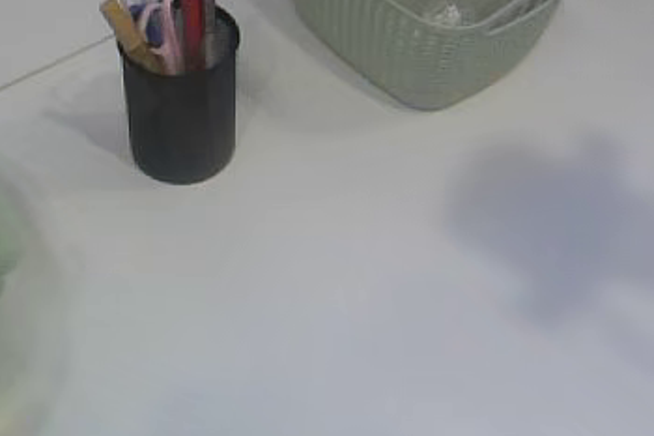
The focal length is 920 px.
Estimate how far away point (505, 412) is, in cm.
56.3
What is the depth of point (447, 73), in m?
0.678
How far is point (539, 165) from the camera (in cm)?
67.9
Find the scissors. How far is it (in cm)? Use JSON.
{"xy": [157, 15], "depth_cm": 62.0}
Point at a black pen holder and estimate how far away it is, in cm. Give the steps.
Pixel: (178, 115)
Edges: (125, 104), (235, 92)
Size in pixels = sqrt((235 - 125)^2 + (104 - 92)^2) = 111 px
True size ≈ 7.7 cm
Depth = focal length * true size / size in pixels = 920 * 7.7 / 111 = 63.8 cm
